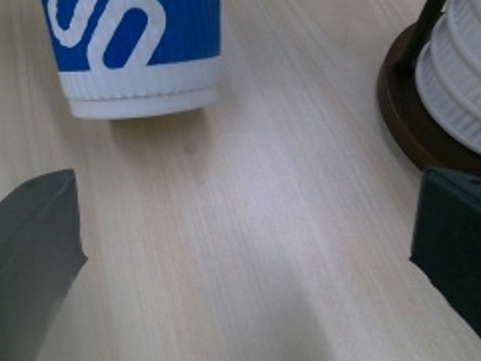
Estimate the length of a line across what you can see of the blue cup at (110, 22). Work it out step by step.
Actual span ≈ 5.8 cm
Opposite edges: (46, 22), (220, 22)
Span in pixels = 220 − 46 = 174 px
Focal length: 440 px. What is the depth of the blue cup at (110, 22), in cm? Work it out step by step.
Depth = focal length × actual span / span in pixels = 440 × 5.8 / 174 = 14.7 cm
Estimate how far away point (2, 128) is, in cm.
18.9
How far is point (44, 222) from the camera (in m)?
0.081
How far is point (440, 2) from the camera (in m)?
0.155
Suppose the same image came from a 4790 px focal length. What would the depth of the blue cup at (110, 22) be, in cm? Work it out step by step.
Depth = focal length × actual span / span in pixels = 4790 × 5.8 / 174 = 159.7 cm
